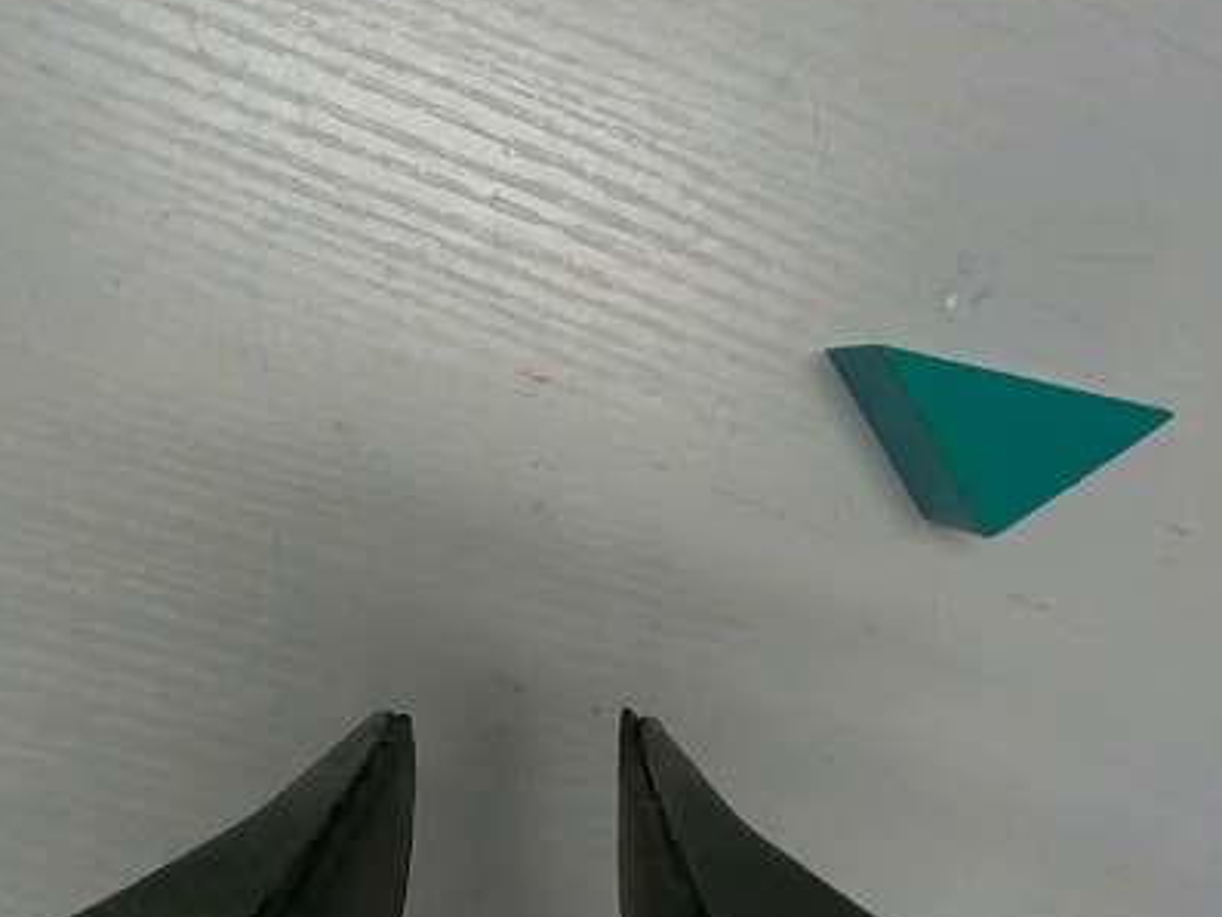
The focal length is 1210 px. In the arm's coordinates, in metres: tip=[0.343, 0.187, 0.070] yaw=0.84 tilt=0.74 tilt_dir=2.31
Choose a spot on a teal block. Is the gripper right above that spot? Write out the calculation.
Teal block: pixel (983, 441)
Going straight down, the gripper lands at: (498, 659)
Error right in the image ≈ 0.072 m
Error up in the image ≈ 0.038 m
Image right, in the arm's axes = (cos(yaw), sin(yaw)) = (cos(0.84), sin(0.84)) = (0.667, 0.745)
Image up, in the arm's axes = (-sin(yaw), cos(yaw)) = (-0.745, 0.667)
Move = error right × image right + error up × image up = 0.072 × (0.667, 0.745) + 0.038 × (-0.745, 0.667) = (0.020, 0.079) m
Goal = tip + move = (0.343, 0.187) + (0.020, 0.079) = (0.363, 0.266) m
Length of the move = √(0.020² + 0.079²) = 0.081 m
Lined up (within 0.02 m)? 0.081 ≥ 0.02, so no
